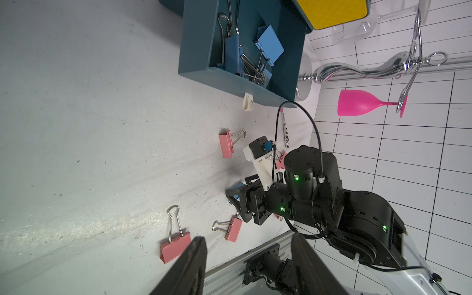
the pink clip at (227, 142) lateral displacement from the jaws (centimeters) ... left: 3
the pink clip at (227, 142) forward distance from tips along the gripper's pointing direction (centimeters) ... 25
